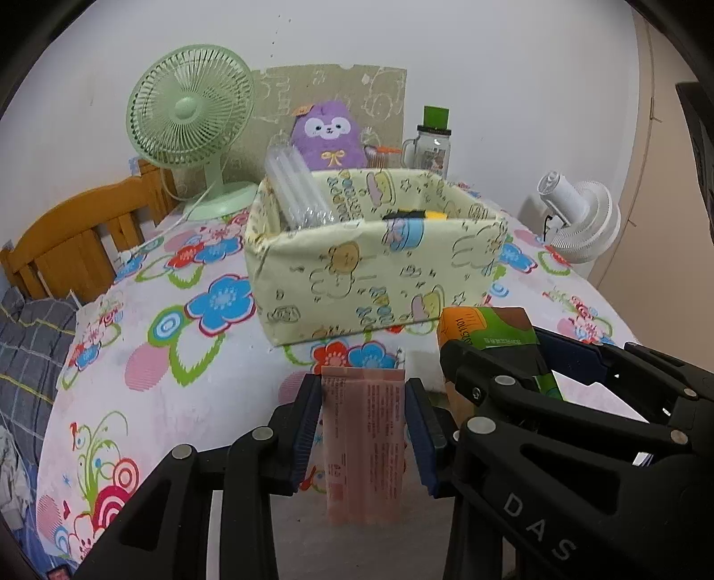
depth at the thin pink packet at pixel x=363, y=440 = 0.116 m
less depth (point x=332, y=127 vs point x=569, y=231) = point x=332, y=127
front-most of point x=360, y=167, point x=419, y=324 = point x=419, y=324
